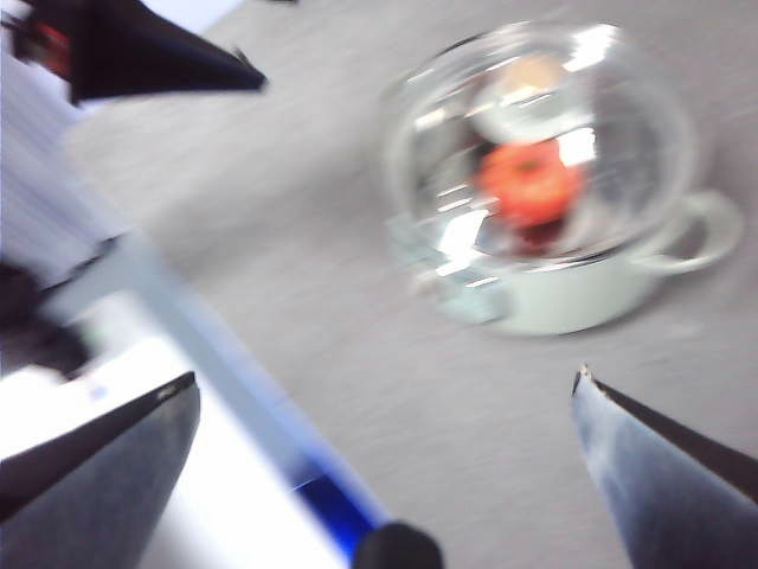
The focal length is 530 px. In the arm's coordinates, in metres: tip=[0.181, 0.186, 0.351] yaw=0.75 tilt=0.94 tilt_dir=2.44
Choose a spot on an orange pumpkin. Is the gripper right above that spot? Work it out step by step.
Orange pumpkin: pixel (535, 189)
Spot straight below the gripper: (455, 543)
Gap right in the image ~ 0.086 m
Gap up in the image ~ 0.248 m
Image right, in the arm's axes = (cos(yaw), sin(yaw)) = (cos(0.75), sin(0.75)) = (0.732, 0.682)
Image up, in the arm's axes = (-sin(yaw), cos(yaw)) = (-0.682, 0.732)
Move = gap right * image right + gap up * image up = 0.086 * (0.732, 0.682) + 0.248 * (-0.682, 0.732) = (-0.106, 0.240) m
Target = tip + move = (0.181, 0.186) + (-0.106, 0.240) = (0.075, 0.426) m
Length of the move = sqrt((-0.106)**2 + 0.240**2) = 0.262 m
Lined up (within 0.02 m)? 0.262 >= 0.02, so no
